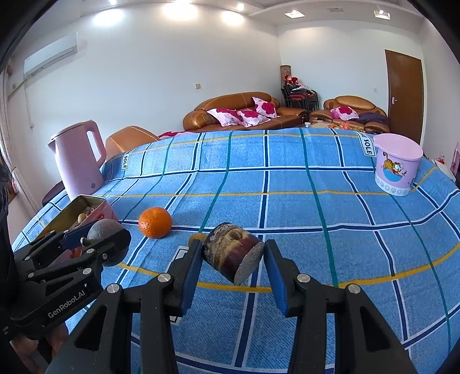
The estimated width of the cut purple chunk seen at (230, 253) is 1.5 inches.
Measured from the camera, the cut purple chunk seen at (230, 253) is 3.9 inches away.
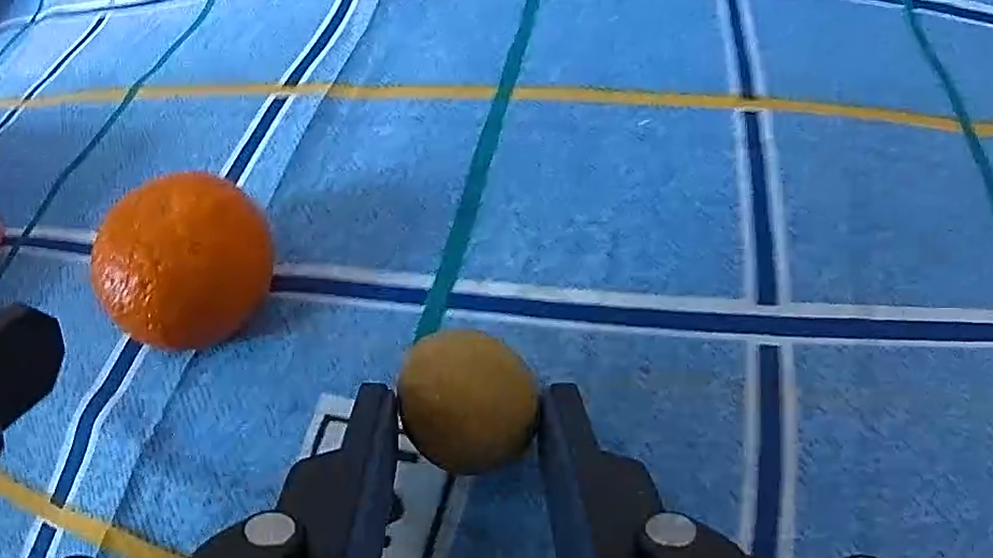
The estimated width of the small brown fruit seen at (468, 398) is 1.0 inches.
Measured from the camera, the small brown fruit seen at (468, 398) is 4.4 inches away.
